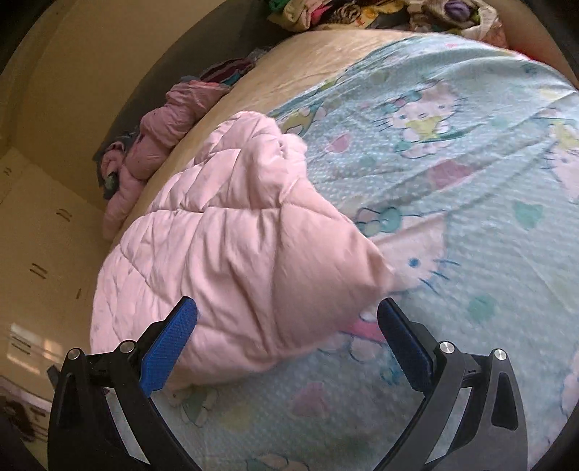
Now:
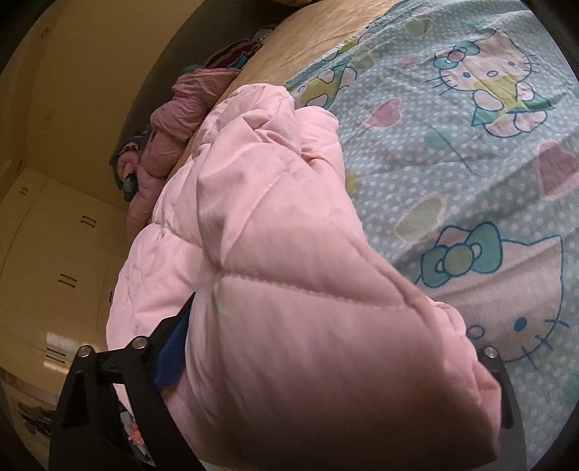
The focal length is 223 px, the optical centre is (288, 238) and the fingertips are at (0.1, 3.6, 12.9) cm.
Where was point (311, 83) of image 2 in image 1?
[293, 115]
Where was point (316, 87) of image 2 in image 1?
[295, 118]
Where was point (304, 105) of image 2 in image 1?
[285, 132]
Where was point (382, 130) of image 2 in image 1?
[335, 155]
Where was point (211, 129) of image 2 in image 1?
[217, 143]
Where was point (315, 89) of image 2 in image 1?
[294, 120]
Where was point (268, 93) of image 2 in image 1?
[265, 122]
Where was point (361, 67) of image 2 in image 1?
[331, 107]
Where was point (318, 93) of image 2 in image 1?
[296, 124]
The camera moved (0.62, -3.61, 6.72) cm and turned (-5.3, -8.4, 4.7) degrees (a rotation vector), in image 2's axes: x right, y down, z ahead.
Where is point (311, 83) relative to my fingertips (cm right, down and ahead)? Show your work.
In image 1: (293, 115)
Lens distortion: too large to triangulate
Depth by eye ≈ 20.4 cm
Right of the camera ≈ 2.6 cm
Down from the camera ≈ -17.4 cm
Offset = (right, down, depth) - fingertips = (2.6, -17.4, 20.4) - (0.1, 3.6, 12.9) = (2.5, -21.0, 7.5) cm
Would the fingertips close on that exact spot? no
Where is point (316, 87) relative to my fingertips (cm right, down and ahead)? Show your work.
In image 1: (295, 118)
Lens distortion: too large to triangulate
Depth by eye ≈ 19.8 cm
Right of the camera ≈ 3.0 cm
Down from the camera ≈ -16.3 cm
Offset = (right, down, depth) - fingertips = (3.0, -16.3, 19.8) - (0.1, 3.6, 12.9) = (2.9, -19.9, 6.9) cm
Would the fingertips close on that exact spot? no
